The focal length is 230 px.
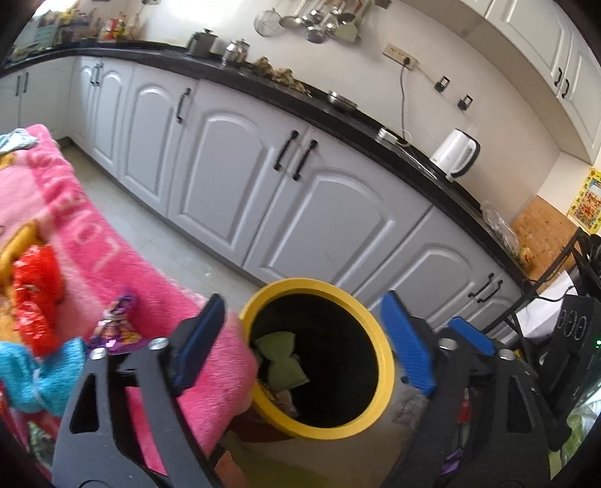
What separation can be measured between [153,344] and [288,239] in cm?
69.5

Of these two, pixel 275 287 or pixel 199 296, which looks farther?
pixel 275 287

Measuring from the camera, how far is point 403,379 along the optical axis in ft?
2.871

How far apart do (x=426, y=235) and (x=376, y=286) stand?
0.819ft

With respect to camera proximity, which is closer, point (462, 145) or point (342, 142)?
point (342, 142)

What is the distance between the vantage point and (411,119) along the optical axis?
91.0 cm

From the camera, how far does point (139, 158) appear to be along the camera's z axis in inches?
30.52

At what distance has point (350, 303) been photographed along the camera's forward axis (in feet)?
1.372

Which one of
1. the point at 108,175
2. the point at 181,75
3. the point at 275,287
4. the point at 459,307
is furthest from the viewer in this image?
the point at 108,175

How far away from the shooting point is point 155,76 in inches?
22.32

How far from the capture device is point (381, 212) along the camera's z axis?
62.2 centimetres

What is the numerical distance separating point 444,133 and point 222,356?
3.992 ft

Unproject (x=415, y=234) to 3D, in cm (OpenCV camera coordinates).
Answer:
(33.7, -1.2, 62.3)

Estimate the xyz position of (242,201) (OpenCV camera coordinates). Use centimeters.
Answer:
(-19.2, -12.3, 73.7)

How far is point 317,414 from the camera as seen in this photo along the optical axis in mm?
380

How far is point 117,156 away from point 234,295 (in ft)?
2.939

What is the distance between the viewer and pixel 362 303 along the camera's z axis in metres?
0.809

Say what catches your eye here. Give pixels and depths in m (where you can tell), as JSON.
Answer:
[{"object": "blue foam net", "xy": [38, 372]}, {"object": "red wrapper", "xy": [36, 297]}, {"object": "green foam net", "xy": [282, 357]}, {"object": "pink blanket", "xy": [113, 255], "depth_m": 0.206}, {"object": "purple wrapper", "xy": [117, 330], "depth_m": 0.144}]
